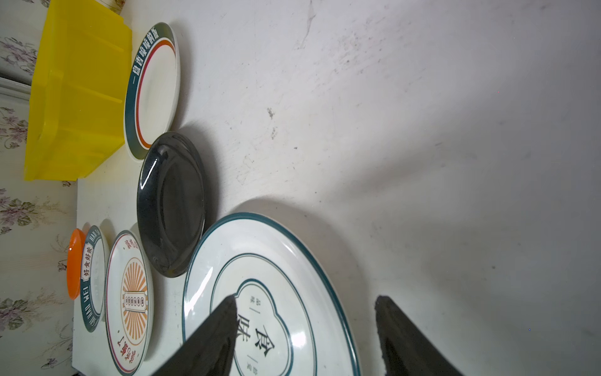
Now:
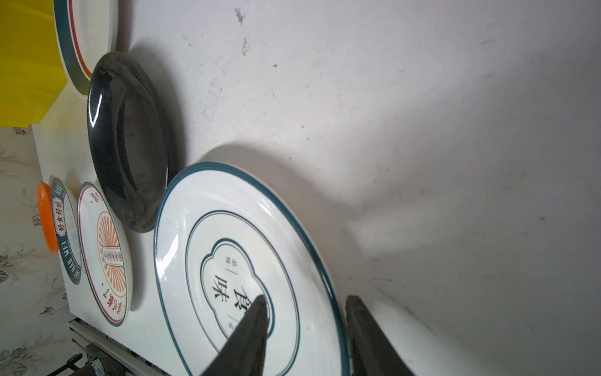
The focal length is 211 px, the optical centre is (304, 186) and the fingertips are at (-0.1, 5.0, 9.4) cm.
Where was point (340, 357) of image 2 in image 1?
out of view
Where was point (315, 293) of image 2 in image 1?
[333, 331]
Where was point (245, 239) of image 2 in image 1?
[270, 279]
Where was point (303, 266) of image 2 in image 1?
[322, 305]
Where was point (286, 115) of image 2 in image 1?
[303, 183]
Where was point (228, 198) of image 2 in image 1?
[257, 242]
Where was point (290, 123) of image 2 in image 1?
[305, 189]
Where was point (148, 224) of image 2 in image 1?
[179, 269]
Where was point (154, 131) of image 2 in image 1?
[195, 190]
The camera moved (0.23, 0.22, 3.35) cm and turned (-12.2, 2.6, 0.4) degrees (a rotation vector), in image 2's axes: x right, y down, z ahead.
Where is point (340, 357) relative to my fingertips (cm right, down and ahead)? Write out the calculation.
Same point in image 1: out of view, so can't triangulate
Estimated depth: about 10.6 cm
Right of the camera: about 1.8 cm
Down from the camera: about 8.1 cm
From the fingertips = (right, down, depth) - fingertips = (1.8, 8.1, 10.6) - (-0.1, 5.0, 9.4) = (1.9, 3.1, 1.2) cm
Between the fingers? no
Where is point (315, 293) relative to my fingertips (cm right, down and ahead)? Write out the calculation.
Same point in image 1: (333, 331)
Lens distortion: small, but non-square pixels can throw off triangulation
Estimated depth: about 11.0 cm
Right of the camera: about 0.6 cm
Down from the camera: about 5.2 cm
From the fingertips = (right, down, depth) - fingertips = (0.6, 5.2, 11.0) - (-0.1, 5.0, 9.4) = (0.7, 0.2, 1.6) cm
Between the fingers? maybe
